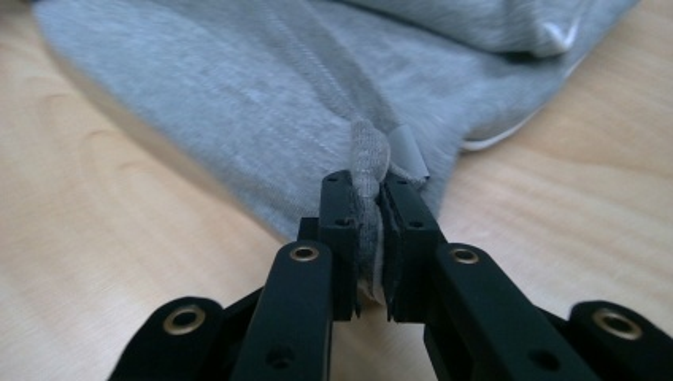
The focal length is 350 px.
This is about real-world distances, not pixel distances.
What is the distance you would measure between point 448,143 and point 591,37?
0.095 m

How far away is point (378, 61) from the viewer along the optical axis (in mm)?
134

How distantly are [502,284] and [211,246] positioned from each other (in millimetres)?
84

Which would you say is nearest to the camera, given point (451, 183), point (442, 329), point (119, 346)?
point (442, 329)

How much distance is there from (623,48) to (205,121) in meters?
0.191

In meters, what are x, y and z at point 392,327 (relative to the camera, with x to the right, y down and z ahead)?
(0.016, 0.039, 0.099)

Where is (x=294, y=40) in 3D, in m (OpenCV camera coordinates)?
(-0.015, -0.055, 0.127)

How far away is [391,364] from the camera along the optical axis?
0.094 metres

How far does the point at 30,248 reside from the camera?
0.354ft

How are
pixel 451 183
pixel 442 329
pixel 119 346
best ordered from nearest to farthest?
1. pixel 442 329
2. pixel 119 346
3. pixel 451 183

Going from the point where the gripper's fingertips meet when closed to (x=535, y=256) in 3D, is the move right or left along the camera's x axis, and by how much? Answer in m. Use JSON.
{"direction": "right", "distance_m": 0.056}

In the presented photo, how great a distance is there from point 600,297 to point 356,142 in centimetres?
8.9

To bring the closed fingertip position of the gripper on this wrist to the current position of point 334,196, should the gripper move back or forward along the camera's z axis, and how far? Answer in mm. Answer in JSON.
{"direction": "back", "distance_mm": 27}

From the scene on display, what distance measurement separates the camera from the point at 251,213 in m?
0.099

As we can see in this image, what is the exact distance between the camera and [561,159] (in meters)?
0.130

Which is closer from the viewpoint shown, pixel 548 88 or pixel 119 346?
pixel 119 346

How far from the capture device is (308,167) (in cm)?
9.9

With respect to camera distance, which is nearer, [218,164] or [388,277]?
[388,277]

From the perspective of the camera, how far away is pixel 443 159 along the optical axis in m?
0.102

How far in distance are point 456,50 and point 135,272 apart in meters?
0.142

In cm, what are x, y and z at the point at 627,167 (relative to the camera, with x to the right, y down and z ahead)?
(11.0, -0.9, 12.9)

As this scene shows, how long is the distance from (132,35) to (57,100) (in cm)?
4.0

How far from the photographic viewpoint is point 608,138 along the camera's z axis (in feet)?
0.444

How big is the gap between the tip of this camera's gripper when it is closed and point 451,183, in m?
0.032

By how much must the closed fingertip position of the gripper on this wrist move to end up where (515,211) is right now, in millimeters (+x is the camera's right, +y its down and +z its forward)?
(53, 1, 6)

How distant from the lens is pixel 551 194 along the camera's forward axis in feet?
0.402
